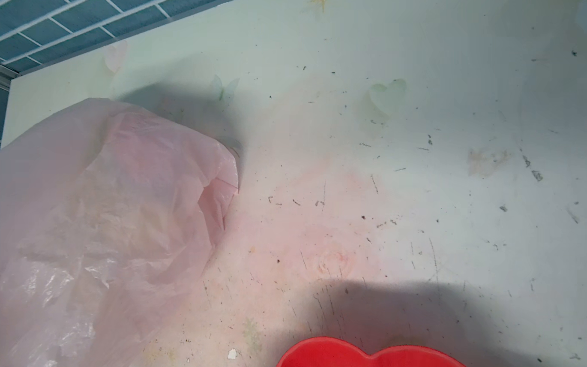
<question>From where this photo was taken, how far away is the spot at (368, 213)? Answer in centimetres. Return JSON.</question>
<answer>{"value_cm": 27.5}</answer>
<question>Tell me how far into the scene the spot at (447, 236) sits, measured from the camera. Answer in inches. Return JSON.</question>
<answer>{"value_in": 9.7}</answer>
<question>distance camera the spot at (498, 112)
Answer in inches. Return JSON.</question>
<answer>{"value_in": 10.2}</answer>
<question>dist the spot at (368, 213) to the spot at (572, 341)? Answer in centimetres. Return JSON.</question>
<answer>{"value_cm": 16.8}</answer>
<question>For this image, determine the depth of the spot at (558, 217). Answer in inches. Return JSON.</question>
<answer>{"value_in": 8.9}</answer>
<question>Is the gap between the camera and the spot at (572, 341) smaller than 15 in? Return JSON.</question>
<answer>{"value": true}</answer>
